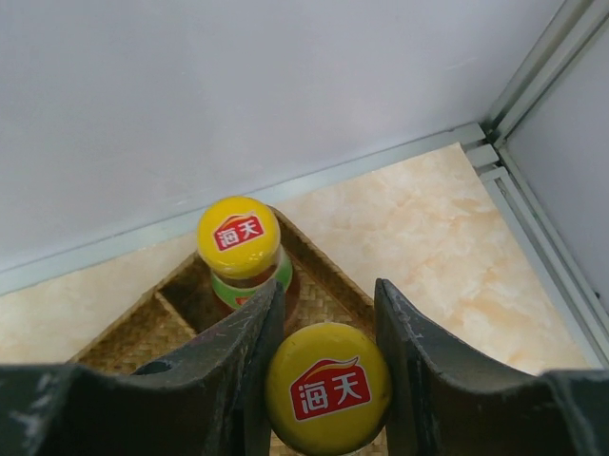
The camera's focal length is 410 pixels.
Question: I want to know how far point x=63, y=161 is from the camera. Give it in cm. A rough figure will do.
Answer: 28 cm

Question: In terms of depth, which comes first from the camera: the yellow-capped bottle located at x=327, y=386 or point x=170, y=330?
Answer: The yellow-capped bottle located at x=327, y=386

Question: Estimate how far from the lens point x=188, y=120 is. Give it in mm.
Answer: 290 mm

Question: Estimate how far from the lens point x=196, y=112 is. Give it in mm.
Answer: 286 mm

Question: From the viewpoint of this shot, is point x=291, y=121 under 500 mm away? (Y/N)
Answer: Y

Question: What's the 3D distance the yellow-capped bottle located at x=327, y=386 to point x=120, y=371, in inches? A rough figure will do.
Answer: 11 in

